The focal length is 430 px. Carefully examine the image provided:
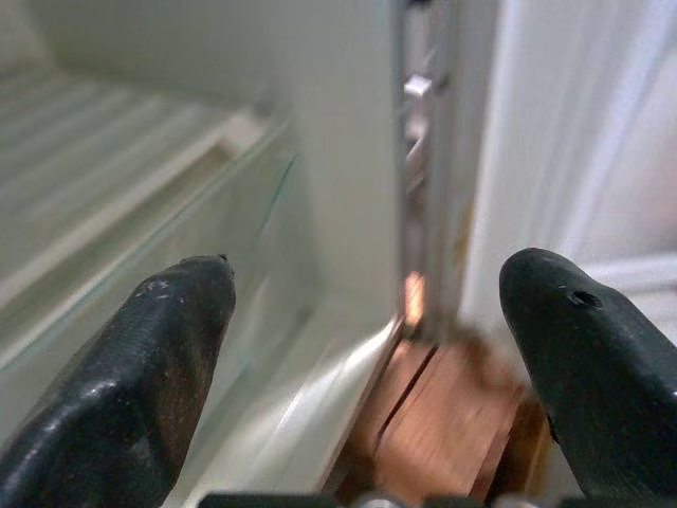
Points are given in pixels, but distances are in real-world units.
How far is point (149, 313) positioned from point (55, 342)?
0.168 meters

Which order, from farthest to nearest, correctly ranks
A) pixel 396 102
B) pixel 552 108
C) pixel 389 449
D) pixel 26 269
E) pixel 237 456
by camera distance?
pixel 389 449, pixel 237 456, pixel 396 102, pixel 552 108, pixel 26 269

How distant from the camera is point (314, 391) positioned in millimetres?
384

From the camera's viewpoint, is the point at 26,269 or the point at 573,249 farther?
the point at 573,249

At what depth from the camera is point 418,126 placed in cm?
27.7

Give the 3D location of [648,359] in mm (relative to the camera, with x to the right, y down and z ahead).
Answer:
(44, 15, 61)

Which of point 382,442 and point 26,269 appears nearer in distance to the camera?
point 26,269

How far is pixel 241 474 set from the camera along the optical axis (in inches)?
13.14

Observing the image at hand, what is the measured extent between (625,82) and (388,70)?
12.9cm

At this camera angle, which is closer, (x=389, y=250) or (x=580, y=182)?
(x=580, y=182)

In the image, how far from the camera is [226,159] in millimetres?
262

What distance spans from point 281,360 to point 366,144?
22.2 centimetres

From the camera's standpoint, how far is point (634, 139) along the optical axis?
179 mm

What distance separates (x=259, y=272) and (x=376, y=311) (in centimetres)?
13.8

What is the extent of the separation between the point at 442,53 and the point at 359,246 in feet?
0.594

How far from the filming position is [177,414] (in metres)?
0.072

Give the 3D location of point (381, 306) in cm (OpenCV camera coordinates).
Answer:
(3.8, 5.3, 42.3)

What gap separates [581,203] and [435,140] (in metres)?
0.102

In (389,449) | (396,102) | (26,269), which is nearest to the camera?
(26,269)

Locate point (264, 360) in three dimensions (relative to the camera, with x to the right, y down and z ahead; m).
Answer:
(-0.073, 0.100, 0.396)

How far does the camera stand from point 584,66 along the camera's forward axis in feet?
0.603

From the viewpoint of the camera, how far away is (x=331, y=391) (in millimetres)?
384

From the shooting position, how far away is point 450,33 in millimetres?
229
